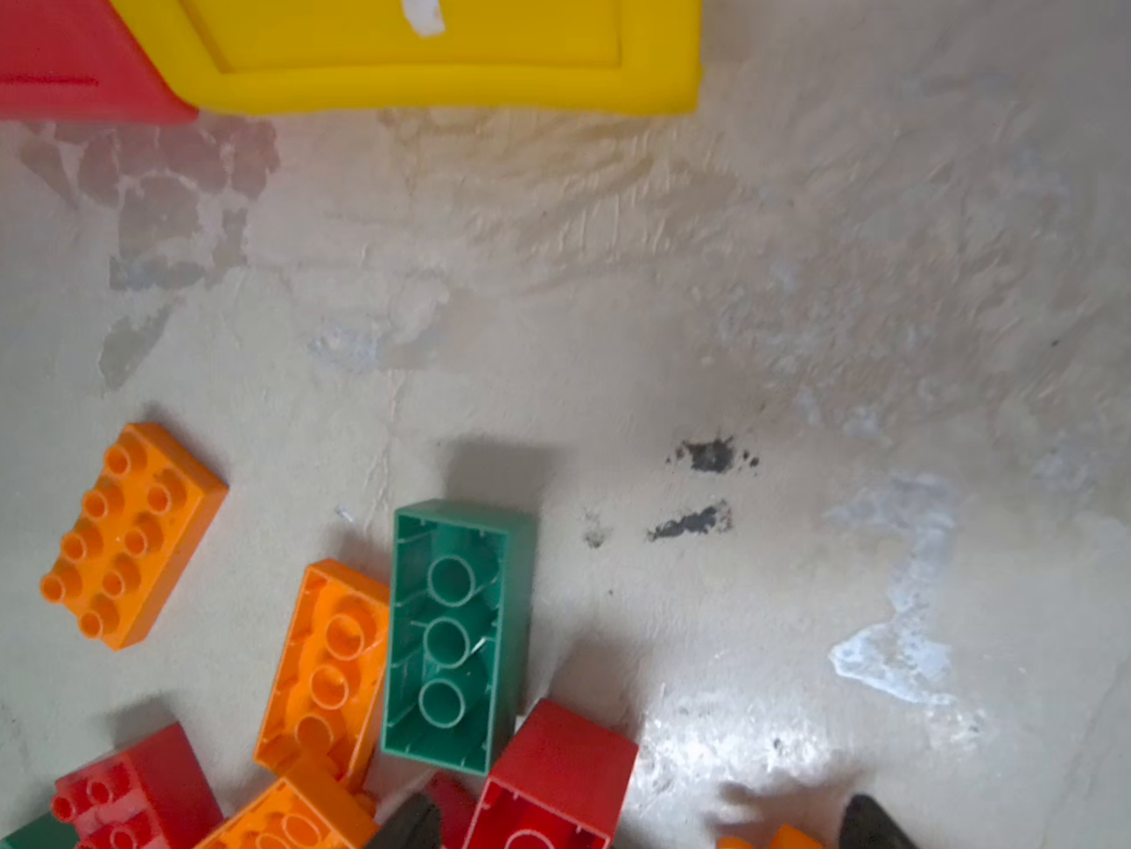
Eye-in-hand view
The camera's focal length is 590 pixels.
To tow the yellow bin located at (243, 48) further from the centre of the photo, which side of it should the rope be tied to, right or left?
left
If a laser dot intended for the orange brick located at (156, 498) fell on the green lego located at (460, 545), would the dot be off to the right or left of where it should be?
right
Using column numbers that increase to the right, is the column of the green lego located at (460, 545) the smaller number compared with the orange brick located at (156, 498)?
no
